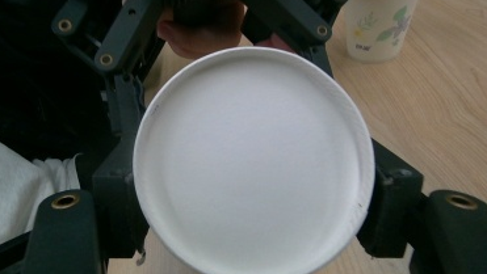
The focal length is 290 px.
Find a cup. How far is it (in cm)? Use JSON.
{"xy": [255, 163], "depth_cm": 7.1}
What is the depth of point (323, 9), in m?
0.14
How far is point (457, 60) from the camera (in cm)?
27.0
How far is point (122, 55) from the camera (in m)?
0.11
